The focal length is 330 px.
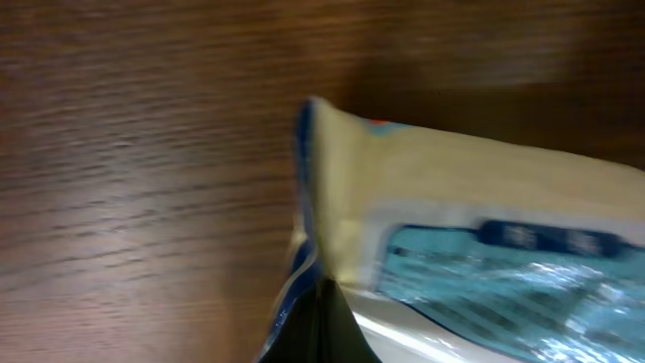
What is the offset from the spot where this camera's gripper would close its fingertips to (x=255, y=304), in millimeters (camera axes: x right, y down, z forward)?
(-22, 7, 15)

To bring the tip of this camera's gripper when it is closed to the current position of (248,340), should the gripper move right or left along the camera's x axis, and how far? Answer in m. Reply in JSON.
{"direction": "left", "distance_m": 0.027}

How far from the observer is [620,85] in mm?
78

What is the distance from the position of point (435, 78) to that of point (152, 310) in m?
0.112

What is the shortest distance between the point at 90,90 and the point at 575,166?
0.120m

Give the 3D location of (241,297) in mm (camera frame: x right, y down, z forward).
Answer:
(-27, 38, 108)

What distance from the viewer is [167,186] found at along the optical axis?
8.5 centimetres

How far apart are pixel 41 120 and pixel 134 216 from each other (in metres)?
0.031

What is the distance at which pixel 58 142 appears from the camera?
7.7 centimetres

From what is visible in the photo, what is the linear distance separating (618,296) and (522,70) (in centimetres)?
7.4

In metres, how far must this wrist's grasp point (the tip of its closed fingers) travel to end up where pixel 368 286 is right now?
0.015

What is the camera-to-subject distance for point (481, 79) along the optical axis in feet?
0.248

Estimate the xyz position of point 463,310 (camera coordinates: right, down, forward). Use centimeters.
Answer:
(4.2, 3.9, 9.8)

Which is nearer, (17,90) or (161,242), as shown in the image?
(17,90)

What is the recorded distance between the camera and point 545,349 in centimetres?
10.2

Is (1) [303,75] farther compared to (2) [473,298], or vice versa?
(2) [473,298]

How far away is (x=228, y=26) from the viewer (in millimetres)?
67

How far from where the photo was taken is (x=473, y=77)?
7.5 centimetres

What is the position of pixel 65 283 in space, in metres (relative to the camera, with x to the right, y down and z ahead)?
(-0.080, 0.032, 0.100)

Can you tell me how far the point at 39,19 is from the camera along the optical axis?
0.064 metres

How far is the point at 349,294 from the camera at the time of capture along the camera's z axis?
97 millimetres

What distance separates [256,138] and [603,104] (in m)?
0.086

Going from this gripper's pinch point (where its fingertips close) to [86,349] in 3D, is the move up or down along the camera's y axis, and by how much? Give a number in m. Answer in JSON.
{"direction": "down", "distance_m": 0.027}
